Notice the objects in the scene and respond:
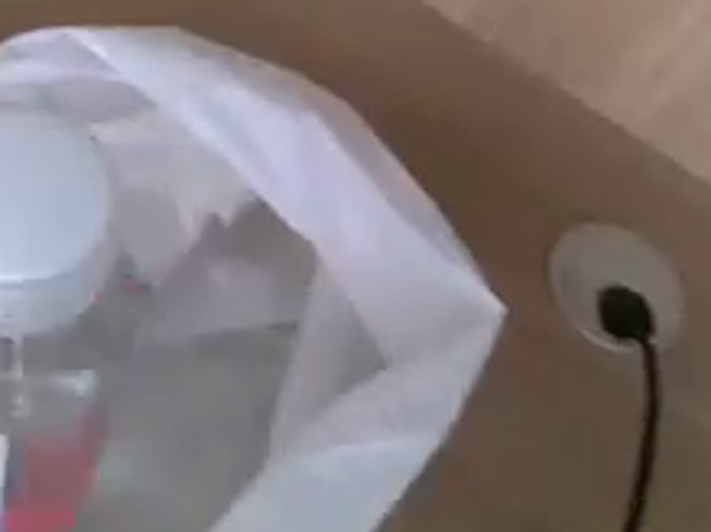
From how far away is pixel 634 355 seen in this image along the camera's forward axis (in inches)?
17.18

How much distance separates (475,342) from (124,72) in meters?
0.132

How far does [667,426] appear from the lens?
42.5 centimetres

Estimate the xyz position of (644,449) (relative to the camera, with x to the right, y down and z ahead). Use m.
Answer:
(0.105, 0.066, 0.416)

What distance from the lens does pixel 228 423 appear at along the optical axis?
35.2 cm

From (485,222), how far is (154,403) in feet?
0.534

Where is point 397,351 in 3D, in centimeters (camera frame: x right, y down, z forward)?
(1.1, 2.3, 30.6)

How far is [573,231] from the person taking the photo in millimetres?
454

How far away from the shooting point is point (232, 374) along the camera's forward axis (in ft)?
1.187

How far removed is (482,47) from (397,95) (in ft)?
0.163

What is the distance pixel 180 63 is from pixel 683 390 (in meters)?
0.239

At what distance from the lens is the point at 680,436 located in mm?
425

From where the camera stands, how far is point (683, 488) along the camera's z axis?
16.36 inches

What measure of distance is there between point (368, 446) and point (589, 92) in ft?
0.816

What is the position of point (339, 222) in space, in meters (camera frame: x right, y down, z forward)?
(-0.006, -0.014, 0.315)

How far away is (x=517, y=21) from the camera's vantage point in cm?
46.2

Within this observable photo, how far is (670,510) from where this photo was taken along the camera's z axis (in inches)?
16.14
